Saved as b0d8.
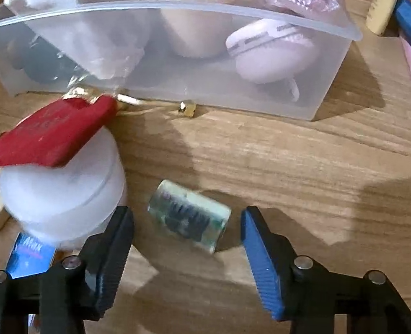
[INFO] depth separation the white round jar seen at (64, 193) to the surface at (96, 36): 3.3 cm.
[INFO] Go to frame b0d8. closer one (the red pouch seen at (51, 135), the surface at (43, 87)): The red pouch seen at (51, 135).
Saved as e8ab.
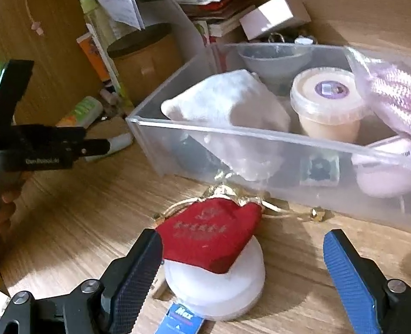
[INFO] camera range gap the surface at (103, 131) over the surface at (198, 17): 9.2 cm.
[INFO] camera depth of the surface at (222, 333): 14.8 cm.
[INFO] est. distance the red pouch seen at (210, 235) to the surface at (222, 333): 6.9 cm.
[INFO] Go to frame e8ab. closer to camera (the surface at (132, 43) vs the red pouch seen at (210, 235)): The red pouch seen at (210, 235).
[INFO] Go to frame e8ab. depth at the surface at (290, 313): 14.4 cm.
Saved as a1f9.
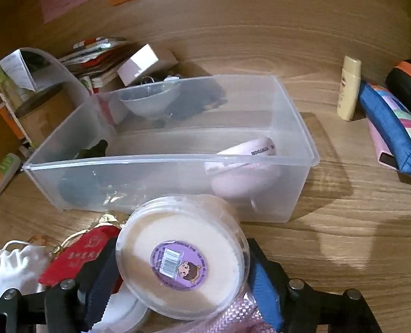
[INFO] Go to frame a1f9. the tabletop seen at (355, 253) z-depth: 13.5 cm.
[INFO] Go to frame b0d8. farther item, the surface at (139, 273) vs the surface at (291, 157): The surface at (291, 157).
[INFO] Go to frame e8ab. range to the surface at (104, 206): 26.6 cm.
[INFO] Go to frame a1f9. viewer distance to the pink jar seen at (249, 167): 13.1 cm.
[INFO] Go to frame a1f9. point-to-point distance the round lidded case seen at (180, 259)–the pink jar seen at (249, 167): 7.0 cm.
